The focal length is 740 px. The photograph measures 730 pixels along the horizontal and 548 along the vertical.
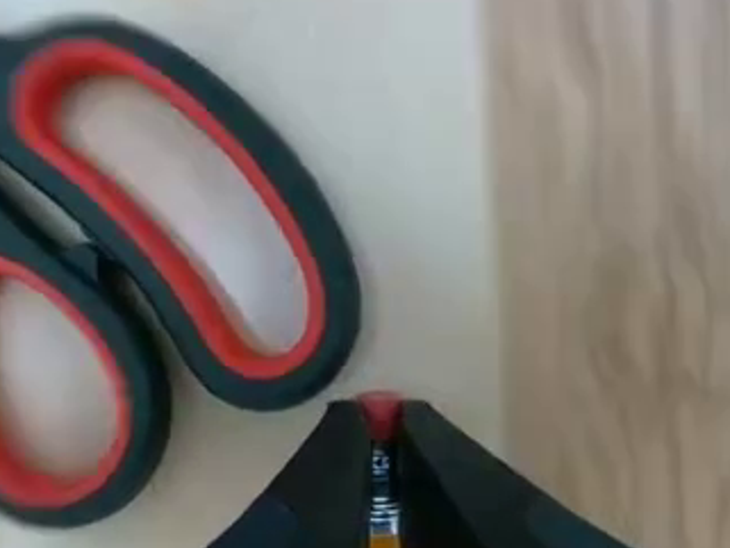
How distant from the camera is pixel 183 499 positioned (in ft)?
0.362

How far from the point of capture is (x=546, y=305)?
10.7 centimetres

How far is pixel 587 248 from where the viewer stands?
0.107 metres

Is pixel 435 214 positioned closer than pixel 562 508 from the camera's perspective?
No

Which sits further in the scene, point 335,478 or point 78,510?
point 78,510

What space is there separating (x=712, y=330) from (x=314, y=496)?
0.219ft

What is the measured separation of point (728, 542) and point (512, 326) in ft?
0.146

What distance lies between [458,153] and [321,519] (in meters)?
0.060

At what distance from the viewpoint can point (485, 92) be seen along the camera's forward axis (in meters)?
0.109

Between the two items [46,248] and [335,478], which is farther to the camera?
[46,248]

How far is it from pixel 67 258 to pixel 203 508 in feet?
0.142

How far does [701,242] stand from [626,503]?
1.55 inches

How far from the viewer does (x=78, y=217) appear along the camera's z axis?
0.106 m

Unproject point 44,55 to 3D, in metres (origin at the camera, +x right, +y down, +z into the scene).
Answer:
(-0.047, -0.032, 0.106)

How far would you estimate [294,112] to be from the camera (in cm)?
11.0

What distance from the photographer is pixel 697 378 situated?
0.108 meters

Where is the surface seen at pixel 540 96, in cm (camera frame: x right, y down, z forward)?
(2.5, -2.5, 10.8)

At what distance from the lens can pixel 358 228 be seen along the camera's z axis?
108 mm

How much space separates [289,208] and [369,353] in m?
0.024

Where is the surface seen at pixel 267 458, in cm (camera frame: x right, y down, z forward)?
(-1.5, 2.8, 11.0)

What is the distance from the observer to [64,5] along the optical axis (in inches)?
4.43
